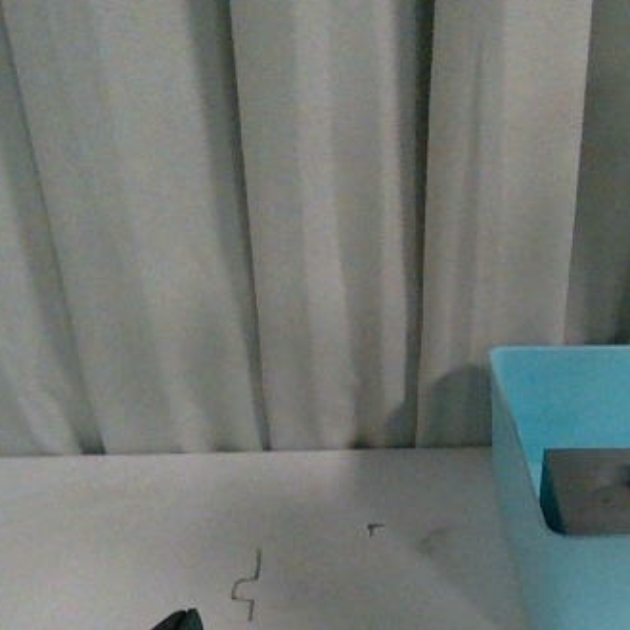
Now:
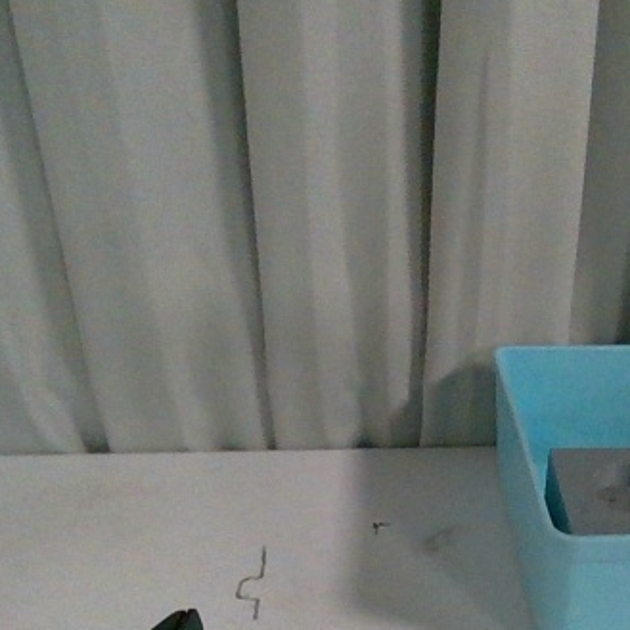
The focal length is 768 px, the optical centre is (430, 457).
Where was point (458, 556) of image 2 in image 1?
[454, 556]
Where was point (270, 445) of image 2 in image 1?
[266, 446]
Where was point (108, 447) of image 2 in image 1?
[103, 448]
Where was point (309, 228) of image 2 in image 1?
[303, 229]
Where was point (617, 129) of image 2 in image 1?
[611, 128]
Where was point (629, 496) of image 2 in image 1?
[623, 497]
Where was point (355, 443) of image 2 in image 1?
[350, 444]
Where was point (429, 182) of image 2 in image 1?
[423, 183]
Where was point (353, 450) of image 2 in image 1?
[348, 451]
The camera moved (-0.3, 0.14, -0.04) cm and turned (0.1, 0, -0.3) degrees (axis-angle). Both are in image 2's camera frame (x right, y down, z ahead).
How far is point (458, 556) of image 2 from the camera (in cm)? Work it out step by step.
In image 1: (454, 556)
Lens distortion: small
With the camera's turn undone = (454, 556) rotated by (-0.1, 0, 0.3) degrees = (453, 557)
Shift in x = 453 - 458 = -5 px, too small to triangulate
Estimated depth ≈ 52.1 cm
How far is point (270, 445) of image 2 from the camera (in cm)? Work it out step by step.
In image 1: (266, 446)
Lens distortion: small
With the camera's turn undone = (266, 446) rotated by (-0.1, 0, 0.3) degrees = (266, 446)
Shift in x = 266 - 270 = -4 px, too small to triangulate
Estimated depth ≈ 63.7 cm
